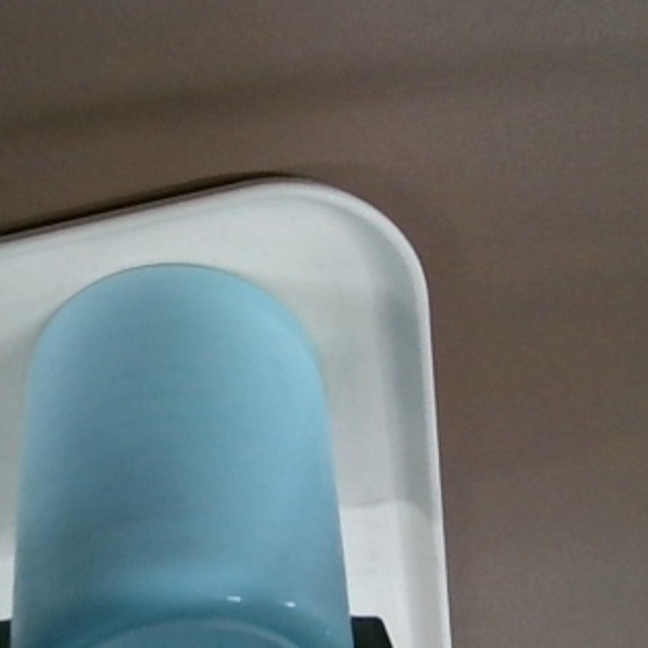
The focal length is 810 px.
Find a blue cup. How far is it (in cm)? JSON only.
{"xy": [179, 531], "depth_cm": 12.2}
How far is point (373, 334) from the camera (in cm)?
19.6
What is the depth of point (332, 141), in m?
0.172
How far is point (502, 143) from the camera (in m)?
0.177
